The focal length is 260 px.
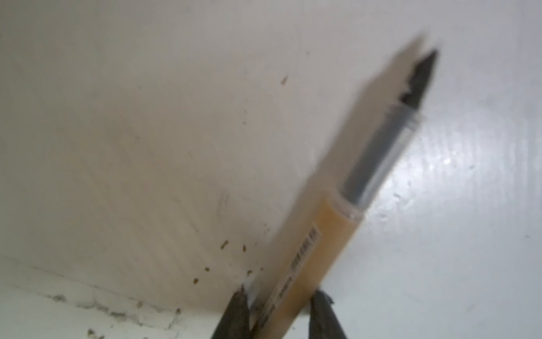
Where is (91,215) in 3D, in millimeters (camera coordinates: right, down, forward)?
(-57, 13, 85)

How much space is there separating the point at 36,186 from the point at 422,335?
14.3cm

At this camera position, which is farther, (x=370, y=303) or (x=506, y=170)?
(x=370, y=303)

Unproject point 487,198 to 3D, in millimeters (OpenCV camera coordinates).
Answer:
(66, 8, 78)

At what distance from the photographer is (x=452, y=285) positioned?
9.2 cm

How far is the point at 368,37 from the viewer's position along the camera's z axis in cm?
6.2

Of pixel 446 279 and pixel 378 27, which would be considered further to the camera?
pixel 446 279

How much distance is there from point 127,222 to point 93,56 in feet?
0.15

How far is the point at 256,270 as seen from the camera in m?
0.09

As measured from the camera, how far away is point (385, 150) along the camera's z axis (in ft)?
0.22

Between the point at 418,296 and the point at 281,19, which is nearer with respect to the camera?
the point at 281,19

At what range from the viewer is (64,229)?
0.09 metres

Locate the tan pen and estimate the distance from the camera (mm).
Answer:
(315,245), 76 mm

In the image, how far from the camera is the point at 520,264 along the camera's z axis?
0.09 metres

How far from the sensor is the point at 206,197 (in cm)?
8.2

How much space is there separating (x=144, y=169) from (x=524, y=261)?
0.417ft

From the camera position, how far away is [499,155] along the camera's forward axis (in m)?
0.07

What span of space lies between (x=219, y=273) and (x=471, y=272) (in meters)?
0.09
